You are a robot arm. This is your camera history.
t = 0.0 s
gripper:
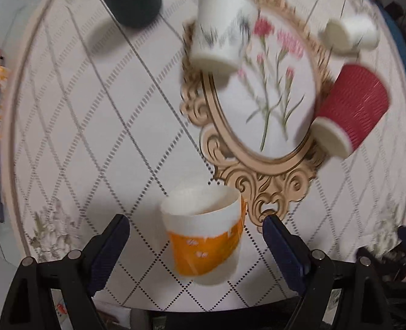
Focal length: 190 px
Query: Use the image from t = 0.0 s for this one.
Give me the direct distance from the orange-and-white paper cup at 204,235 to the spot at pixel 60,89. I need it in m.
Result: roughly 0.261 m
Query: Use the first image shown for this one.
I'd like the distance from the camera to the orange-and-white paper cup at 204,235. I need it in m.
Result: It's roughly 0.133 m from the lens.
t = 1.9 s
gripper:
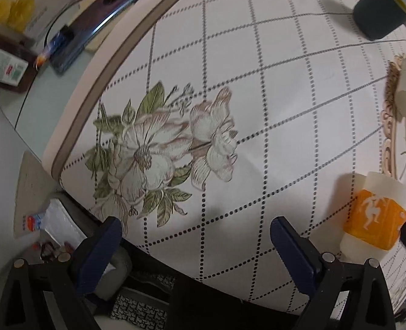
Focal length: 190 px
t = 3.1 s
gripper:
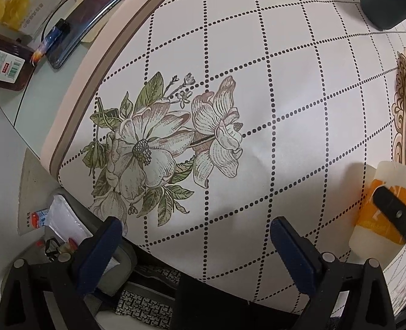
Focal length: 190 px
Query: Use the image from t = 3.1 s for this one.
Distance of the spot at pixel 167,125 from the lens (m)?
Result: The spot at pixel 167,125 sits about 0.154 m away.
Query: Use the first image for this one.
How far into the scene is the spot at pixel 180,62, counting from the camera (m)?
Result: Estimated at 0.192 m.
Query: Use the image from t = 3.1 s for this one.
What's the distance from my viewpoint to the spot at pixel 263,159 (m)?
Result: It's roughly 0.149 m from the lens.
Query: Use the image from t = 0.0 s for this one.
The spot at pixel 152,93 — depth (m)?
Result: 0.194 m or so.
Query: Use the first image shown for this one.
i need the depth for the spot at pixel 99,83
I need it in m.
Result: That's 0.190 m.
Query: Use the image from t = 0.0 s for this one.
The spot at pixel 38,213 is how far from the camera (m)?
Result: Roughly 0.199 m.
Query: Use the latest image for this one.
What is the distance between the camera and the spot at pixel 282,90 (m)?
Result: It's 0.142 m away.
